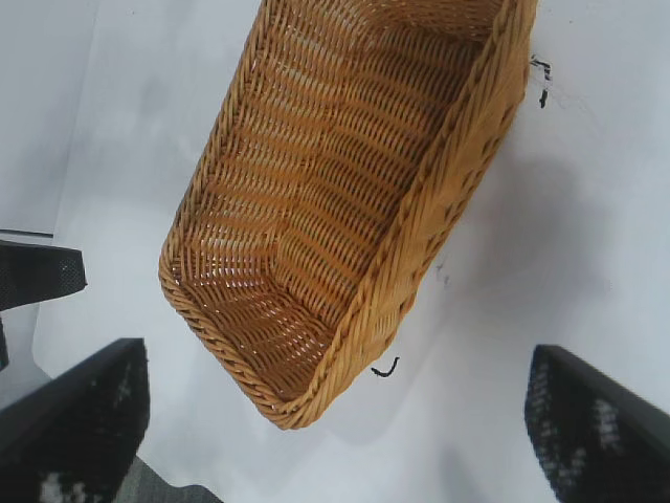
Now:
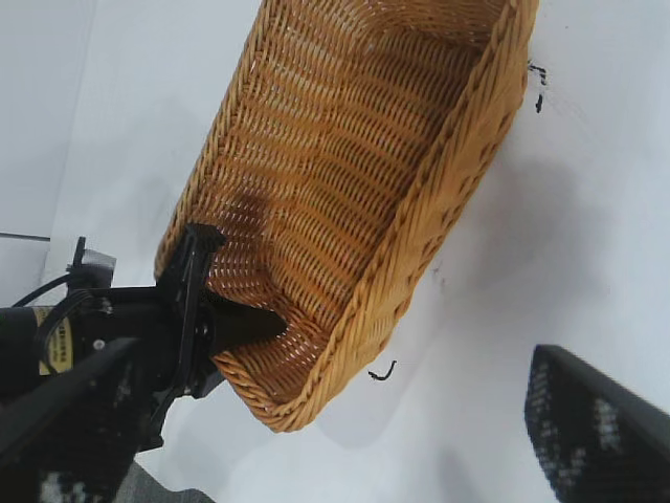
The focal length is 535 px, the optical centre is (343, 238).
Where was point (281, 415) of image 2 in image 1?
[287, 412]
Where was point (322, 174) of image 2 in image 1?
[325, 172]
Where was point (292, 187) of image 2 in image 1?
[295, 185]
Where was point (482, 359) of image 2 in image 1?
[486, 356]
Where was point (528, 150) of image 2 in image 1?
[531, 146]
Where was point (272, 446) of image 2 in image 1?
[278, 444]
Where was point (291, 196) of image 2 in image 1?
[294, 194]
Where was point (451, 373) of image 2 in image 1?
[456, 370]
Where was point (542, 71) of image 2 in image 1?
[547, 67]
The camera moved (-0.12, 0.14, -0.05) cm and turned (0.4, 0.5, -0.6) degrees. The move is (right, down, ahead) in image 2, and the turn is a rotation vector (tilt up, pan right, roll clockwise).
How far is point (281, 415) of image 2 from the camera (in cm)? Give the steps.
In image 1: (287, 412)
Lens distortion: small
Without the rotation = (287, 412) rotated by (-0.4, -0.5, 0.6) degrees = (280, 416)
Shift in x = 280 - 281 = -1 px, too small to triangulate
Estimated depth ~ 30.7 cm
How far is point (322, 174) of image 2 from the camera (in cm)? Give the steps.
In image 1: (325, 172)
Lens distortion: small
Without the rotation = (325, 172) rotated by (-0.4, -0.5, 0.6) degrees = (321, 176)
Shift in y = 176 - 174 = 2 px, too small to triangulate
Estimated depth ~ 42.8 cm
